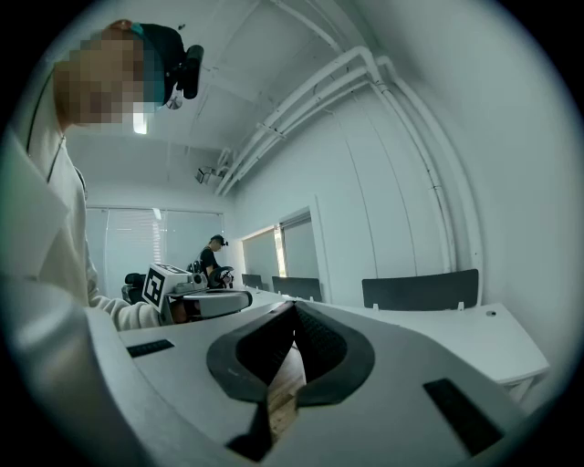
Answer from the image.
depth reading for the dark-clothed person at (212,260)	5 feet
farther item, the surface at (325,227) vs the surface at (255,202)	the surface at (255,202)
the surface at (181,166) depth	8 feet
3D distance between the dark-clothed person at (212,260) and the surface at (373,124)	8 feet
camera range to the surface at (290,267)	6 feet
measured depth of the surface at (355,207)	4 feet
